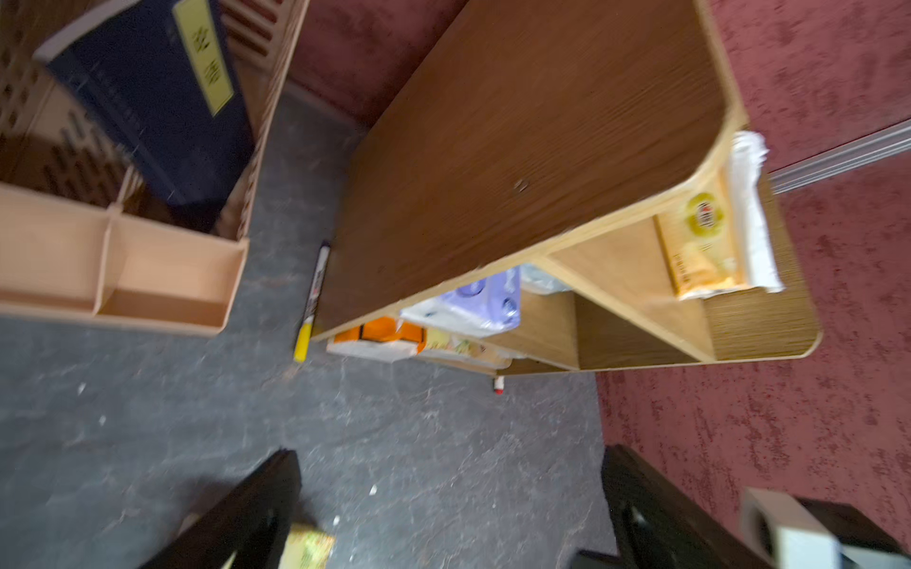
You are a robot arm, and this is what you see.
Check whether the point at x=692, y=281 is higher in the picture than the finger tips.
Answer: Yes.
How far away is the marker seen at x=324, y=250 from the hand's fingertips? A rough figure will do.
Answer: Looks like 0.37 meters.
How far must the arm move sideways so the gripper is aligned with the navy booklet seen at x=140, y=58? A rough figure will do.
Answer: Best guess: 0.21 meters left.
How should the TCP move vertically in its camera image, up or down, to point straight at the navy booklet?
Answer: Up.
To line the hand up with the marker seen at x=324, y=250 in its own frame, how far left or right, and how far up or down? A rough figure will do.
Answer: Move the gripper 0.16 meters left and 0.06 meters down.
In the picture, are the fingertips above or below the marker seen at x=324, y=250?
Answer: The fingertips appear below the marker seen at x=324, y=250 in the picture.
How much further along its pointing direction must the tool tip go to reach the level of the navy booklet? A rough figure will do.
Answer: About 0.19 meters, forward only.
